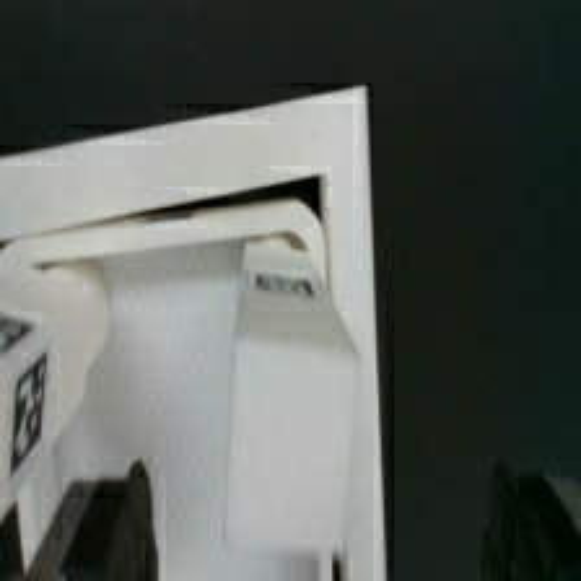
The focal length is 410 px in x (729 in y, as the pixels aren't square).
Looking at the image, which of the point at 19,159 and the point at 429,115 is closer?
the point at 19,159

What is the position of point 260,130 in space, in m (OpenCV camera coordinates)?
(-0.016, -0.040, 0.190)

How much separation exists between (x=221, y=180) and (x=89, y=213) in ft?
0.196

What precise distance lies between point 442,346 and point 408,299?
0.086ft

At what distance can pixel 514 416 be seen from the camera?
9.71 inches

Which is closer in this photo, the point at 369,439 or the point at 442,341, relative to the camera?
the point at 369,439

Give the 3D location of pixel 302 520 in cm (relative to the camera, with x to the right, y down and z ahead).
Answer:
(0.2, 3.2, 9.8)

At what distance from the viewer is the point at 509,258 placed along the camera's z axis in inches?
9.31

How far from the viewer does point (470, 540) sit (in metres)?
0.252

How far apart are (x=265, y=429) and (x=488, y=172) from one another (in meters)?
0.186

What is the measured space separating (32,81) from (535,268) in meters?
0.277

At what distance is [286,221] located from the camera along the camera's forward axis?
0.196 meters

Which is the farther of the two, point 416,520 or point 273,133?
point 416,520

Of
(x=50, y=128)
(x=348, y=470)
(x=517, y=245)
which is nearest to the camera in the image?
(x=348, y=470)

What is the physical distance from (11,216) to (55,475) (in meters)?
0.084

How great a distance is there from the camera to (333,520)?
0.099m

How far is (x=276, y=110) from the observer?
0.190 meters

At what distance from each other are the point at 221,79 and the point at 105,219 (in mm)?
69

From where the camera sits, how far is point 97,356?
21.8 cm

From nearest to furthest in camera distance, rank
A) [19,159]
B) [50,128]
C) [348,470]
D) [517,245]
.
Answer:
1. [348,470]
2. [19,159]
3. [50,128]
4. [517,245]

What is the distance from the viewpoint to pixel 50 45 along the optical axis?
0.664 feet

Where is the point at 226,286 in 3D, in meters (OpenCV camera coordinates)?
(-0.037, 0.000, 0.221)

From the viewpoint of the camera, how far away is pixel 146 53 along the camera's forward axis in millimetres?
207
